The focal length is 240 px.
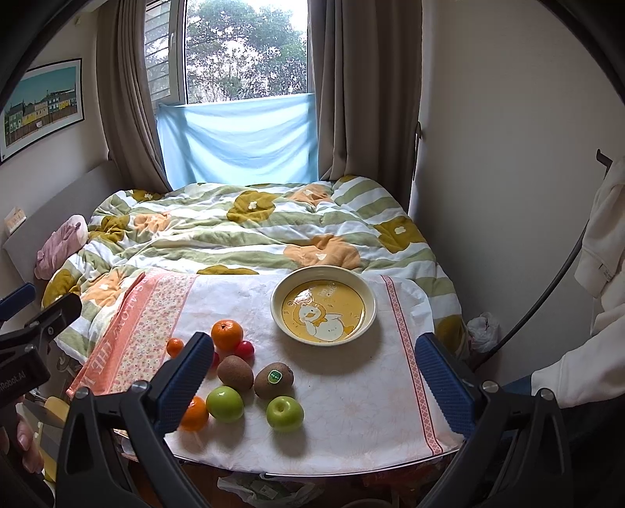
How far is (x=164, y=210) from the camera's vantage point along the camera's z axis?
1156 mm

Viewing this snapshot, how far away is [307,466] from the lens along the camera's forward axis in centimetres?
24.2

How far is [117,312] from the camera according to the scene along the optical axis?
39.8cm

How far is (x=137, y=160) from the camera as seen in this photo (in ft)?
3.990

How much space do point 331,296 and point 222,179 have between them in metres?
1.442

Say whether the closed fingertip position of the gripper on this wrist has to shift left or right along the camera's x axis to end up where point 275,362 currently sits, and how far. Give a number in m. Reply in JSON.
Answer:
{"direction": "left", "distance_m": 0.058}

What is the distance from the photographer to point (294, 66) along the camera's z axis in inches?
44.48

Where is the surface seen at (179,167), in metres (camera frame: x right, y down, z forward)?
(-0.994, -0.741, 1.464)

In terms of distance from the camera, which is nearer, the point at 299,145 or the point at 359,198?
the point at 359,198

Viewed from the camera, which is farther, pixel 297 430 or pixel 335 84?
pixel 335 84

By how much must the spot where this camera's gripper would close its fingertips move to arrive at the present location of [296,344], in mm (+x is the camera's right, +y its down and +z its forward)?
(-30, 100, 276)

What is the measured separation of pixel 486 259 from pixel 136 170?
2.114 metres

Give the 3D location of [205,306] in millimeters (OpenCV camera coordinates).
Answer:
(-228, 85, 468)

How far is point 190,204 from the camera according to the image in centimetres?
122.5

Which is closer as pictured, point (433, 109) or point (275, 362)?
point (275, 362)

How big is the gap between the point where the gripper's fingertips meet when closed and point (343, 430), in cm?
25.9

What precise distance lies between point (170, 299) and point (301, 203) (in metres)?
0.777

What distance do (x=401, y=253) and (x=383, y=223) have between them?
9.61 inches

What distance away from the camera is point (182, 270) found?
841mm

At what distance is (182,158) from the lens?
1427mm

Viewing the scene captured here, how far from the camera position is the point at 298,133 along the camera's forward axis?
4.612 feet

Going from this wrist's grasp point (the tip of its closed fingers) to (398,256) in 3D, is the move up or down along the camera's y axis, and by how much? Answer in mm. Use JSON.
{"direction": "up", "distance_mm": 74}

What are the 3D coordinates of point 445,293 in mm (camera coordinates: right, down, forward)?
(425, 86, 685)

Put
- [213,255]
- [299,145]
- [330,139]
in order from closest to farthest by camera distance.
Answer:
[213,255] → [330,139] → [299,145]

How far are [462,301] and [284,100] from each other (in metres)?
1.533

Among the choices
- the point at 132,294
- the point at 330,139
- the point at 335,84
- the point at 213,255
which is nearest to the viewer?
the point at 132,294

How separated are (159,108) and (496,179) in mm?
2003
